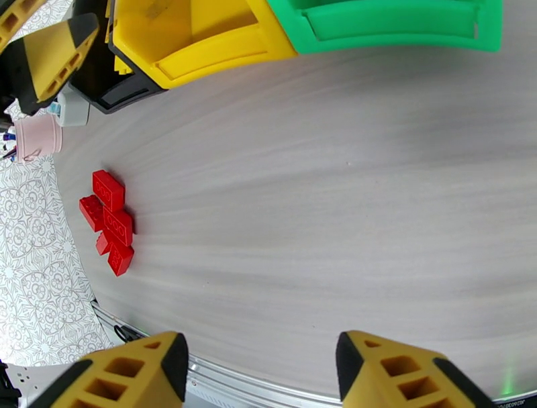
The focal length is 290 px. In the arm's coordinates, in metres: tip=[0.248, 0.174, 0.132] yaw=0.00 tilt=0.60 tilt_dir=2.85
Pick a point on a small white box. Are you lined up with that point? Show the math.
Small white box: pixel (71, 107)
Where the gripper would land if it went straight down: (366, 231)
Offset right in the image: about -0.401 m
Offset up in the image: about 0.119 m
Image right, in the arm's axes = (cos(yaw), sin(yaw)) = (cos(0.00), sin(0.00)) = (1.000, 0.000)
Image up, in the arm's axes = (-sin(yaw), cos(yaw)) = (0.000, 1.000)
Move = offset right * image right + offset up * image up = -0.401 * (1.000, 0.000) + 0.119 * (0.000, 1.000) = (-0.401, 0.119) m
Goal = tip + move = (0.248, 0.174) + (-0.401, 0.119) = (-0.153, 0.293) m
Length of the move = sqrt((-0.401)^2 + 0.119^2) = 0.418 m
Lined up (within 0.02 m)? 0.418 >= 0.02, so no
